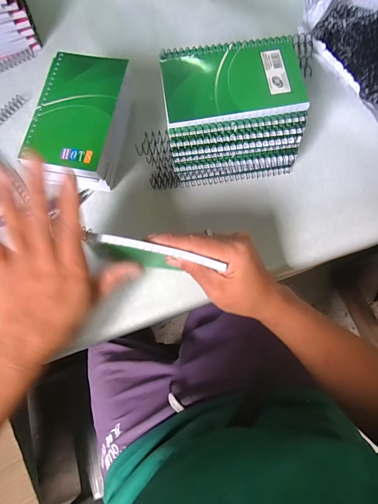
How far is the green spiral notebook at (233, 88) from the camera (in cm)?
29.6
